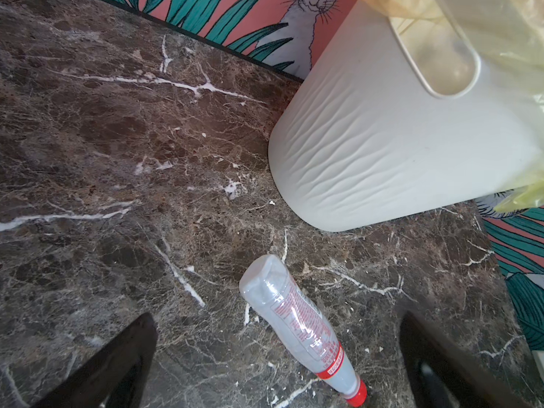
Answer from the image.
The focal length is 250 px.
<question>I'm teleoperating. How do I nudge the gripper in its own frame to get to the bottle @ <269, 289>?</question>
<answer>left 0.3 in, down 4.7 in and forward 4.8 in</answer>
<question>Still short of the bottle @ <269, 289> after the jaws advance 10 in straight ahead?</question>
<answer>no</answer>
